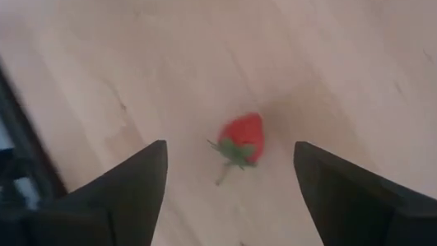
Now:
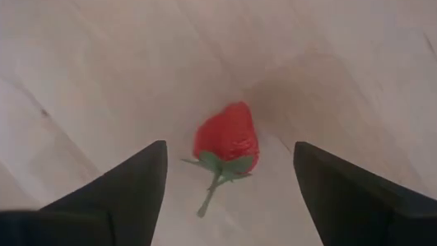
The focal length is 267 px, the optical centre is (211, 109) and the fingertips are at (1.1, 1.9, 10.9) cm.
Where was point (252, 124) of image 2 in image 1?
[260, 125]
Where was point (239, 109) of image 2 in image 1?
[253, 117]
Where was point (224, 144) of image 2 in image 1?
[239, 137]
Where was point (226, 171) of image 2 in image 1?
[238, 157]
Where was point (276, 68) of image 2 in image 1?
[284, 91]
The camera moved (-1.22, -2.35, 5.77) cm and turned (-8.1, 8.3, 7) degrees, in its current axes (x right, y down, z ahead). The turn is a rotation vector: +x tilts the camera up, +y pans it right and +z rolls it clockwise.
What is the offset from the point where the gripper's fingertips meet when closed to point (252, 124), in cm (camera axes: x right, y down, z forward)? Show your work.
Same point in image 1: (260, 125)
Lens distortion: small
With the camera's turn undone = (260, 125) rotated by (8.1, -8.3, -7) degrees = (220, 84)
Shift in y = 84 − 124 = -40 px
Pixels from centre = 84 − 109 = -25 px
Depth = (focal length × move down − pixels from centre × move ahead) / shift = (267 × (-2.35) − (-25) × 5.77) / (-40) = (-627.45 − (-144.25)) / (-40) = -483.2 / (-40) = 12.1 cm
Right of the camera = (x − centre x) × depth / focal length = (252 − 211) × 12.1 / 267 = 1.9 cm
Down from the camera = (y − centre y) × depth / focal length = (124 − 109) × 12.1 / 267 = 0.7 cm
From the fingertips = (right, down, depth) − fingertips = (1.9, 0.7, 12.1) − (1.1, 1.9, 10.9) = (0.8, -1.2, 1.2) cm
Would the fingertips close on that exact spot? no
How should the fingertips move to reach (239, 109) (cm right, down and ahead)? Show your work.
Same point in image 1: (253, 117)
Lens distortion: small
With the camera's turn undone = (253, 117) rotated by (8.1, -8.3, -7) degrees = (213, 76)
Shift in y = 76 − 109 = -33 px
Pixels from centre = 76 − 109 = -33 px
Depth = (focal length × move down − pixels from centre × move ahead) / shift = (267 × (-2.35) − (-33) × 5.77) / (-33) = (-627.45 − (-190.41)) / (-33) = -437.04 / (-33) = 13.2 cm
Right of the camera = (x − centre x) × depth / focal length = (239 − 211) × 13.2 / 267 = 1.4 cm
Down from the camera = (y − centre y) × depth / focal length = (109 − 109) × 13.2 / 267 = 0.0 cm
From the fingertips = (right, down, depth) − fingertips = (1.4, 0.0, 13.2) − (1.1, 1.9, 10.9) = (0.3, -1.9, 2.3) cm
Would the fingertips close on that exact spot? no
